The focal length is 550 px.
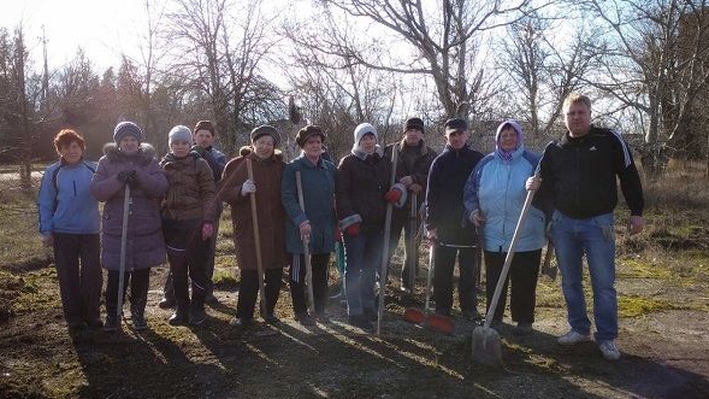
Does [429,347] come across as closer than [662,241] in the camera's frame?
Yes

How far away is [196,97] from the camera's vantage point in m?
18.9

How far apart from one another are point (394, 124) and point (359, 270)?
1001 centimetres

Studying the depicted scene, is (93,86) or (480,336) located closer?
(480,336)

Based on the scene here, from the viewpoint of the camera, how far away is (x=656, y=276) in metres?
7.33

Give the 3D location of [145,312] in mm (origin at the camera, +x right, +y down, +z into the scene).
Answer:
(-2102, 1135, 5526)

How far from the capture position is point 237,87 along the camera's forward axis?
1853 centimetres

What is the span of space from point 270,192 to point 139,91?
13.9 m

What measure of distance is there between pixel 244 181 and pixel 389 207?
1.31 meters

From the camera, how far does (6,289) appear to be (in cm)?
600

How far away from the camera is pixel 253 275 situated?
4.93 m

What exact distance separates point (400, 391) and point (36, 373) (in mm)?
2584

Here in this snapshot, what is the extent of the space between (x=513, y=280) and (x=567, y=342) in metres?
0.65

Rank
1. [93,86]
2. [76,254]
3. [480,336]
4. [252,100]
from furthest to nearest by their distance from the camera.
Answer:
[93,86]
[252,100]
[76,254]
[480,336]

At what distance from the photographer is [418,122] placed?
610 centimetres

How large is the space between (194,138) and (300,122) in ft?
28.6

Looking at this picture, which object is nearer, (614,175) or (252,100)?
(614,175)

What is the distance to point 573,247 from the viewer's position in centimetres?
431

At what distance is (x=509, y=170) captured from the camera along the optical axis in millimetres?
4592

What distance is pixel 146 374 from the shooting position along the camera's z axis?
3.89 metres

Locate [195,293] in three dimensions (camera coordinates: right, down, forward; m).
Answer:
(-1.46, 0.86, 5.06)

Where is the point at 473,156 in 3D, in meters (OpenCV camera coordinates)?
(1.09, -0.40, 5.04)

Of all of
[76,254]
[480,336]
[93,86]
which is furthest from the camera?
[93,86]
